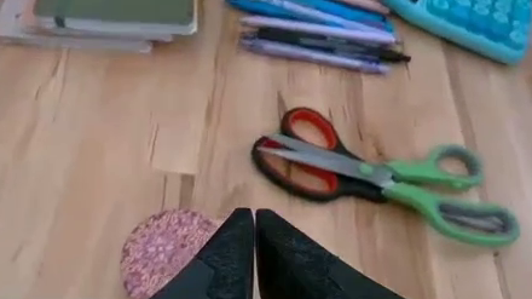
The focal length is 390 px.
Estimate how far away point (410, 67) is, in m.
0.372
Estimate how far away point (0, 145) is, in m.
0.279
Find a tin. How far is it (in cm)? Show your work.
Position in the image: (169, 254)
Opposite edges: (123, 283), (195, 211)
Size in the image = √((195 - 123)² + (283 - 211)²) = 102 px
Actual size ≈ 5.6 cm
Distance = focal length · actual size / size in the image = 390 · 5.6 / 102 = 21.4 cm
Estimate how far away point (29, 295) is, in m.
0.232
